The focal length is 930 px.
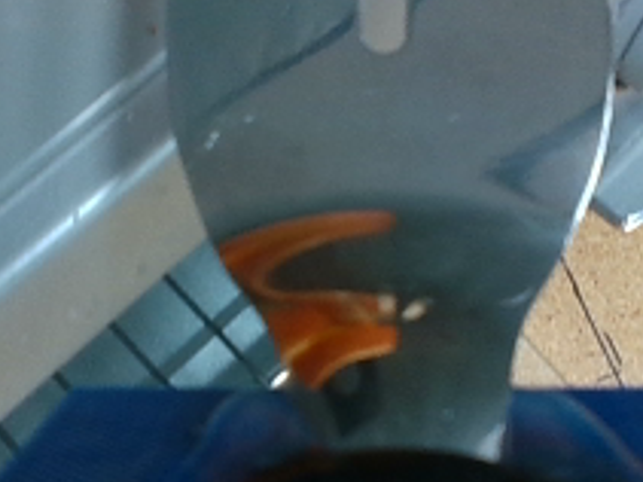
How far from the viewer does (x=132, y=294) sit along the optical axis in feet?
0.465

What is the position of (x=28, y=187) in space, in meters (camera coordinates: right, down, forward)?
(-0.039, -0.007, 0.123)

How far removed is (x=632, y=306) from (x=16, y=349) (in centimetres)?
30.1

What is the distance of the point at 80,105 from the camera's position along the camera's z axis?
12.6cm

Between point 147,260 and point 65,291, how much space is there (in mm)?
14

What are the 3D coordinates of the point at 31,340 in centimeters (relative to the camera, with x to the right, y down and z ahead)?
(-4.1, 1.4, 13.2)

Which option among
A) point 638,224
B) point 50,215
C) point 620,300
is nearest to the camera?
point 50,215

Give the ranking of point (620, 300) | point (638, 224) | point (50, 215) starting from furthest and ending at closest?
point (620, 300) > point (638, 224) > point (50, 215)

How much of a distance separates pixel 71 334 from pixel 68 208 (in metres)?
0.023

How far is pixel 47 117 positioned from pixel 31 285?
0.023 meters

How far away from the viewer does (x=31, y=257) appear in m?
0.124

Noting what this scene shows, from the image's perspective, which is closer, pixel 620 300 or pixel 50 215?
pixel 50 215

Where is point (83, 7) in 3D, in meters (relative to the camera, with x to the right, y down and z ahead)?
(-0.033, -0.032, 0.129)

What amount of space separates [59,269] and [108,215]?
0.010 meters

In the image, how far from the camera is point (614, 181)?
267 millimetres

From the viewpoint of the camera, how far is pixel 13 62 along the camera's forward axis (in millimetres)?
128

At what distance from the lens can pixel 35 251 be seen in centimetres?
12.4

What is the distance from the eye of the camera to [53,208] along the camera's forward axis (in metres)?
0.123

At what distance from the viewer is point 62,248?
0.126 metres

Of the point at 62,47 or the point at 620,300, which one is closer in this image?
the point at 62,47

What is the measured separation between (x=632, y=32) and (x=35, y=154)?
0.142 metres

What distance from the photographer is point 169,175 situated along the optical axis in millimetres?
130
